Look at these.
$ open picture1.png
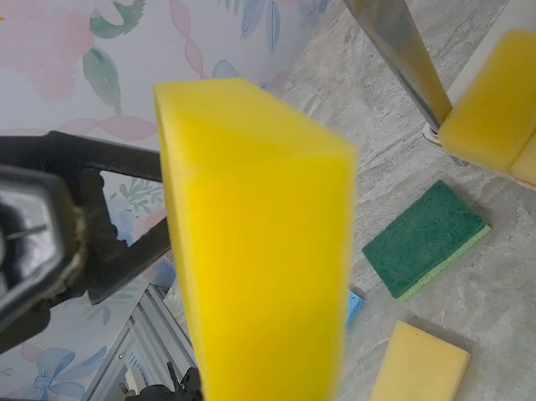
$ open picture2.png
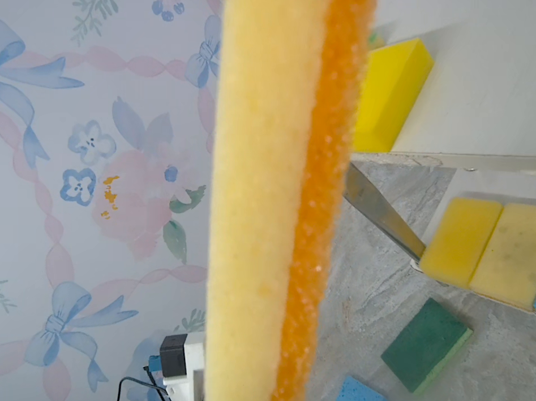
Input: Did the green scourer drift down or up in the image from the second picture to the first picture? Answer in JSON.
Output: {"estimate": "up"}
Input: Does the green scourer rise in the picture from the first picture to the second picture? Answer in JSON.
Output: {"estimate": "no"}
